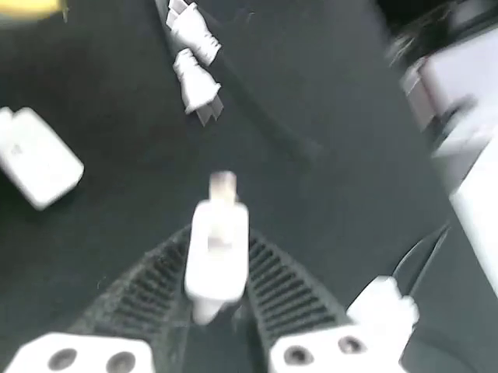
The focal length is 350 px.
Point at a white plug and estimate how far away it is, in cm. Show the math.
Position in the image: (219, 260)
Edges: (190, 244), (247, 252)
Size in pixels = sqrt((247 - 190)**2 + (252 - 244)**2) = 58 px
Actual size ~ 1.7 cm
Distance = focal length * actual size / size in pixels = 350 * 1.7 / 58 = 10.3 cm
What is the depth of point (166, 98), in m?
0.27
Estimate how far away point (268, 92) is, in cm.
32.0
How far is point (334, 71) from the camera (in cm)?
36.7
